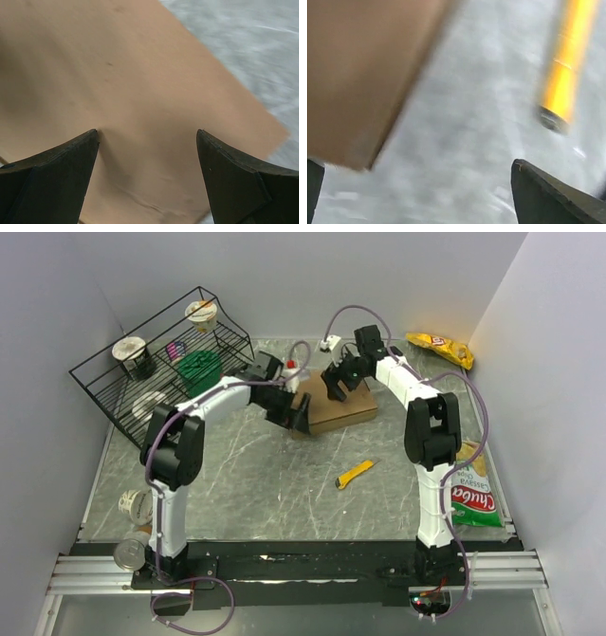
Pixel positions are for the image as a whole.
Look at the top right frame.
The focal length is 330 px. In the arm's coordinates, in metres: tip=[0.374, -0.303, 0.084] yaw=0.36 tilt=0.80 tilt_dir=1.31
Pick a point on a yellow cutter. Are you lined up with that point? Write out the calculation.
Yellow cutter: pixel (569, 47)
Going straight down, the gripper lands at: (361, 128)
Offset right in the image ≈ 0.174 m
Offset up in the image ≈ 0.049 m
Image right, in the arm's axes = (cos(yaw), sin(yaw)) = (cos(0.36), sin(0.36)) = (0.936, 0.352)
Image up, in the arm's axes = (-sin(yaw), cos(yaw)) = (-0.352, 0.936)
Move = offset right * image right + offset up * image up = 0.174 * (0.936, 0.352) + 0.049 * (-0.352, 0.936) = (0.146, 0.107) m
Goal = tip + move = (0.374, -0.303) + (0.146, 0.107) = (0.520, -0.196) m
Length of the move = sqrt(0.146^2 + 0.107^2) = 0.181 m
Lined up (within 0.02 m)? 0.181 >= 0.02, so no
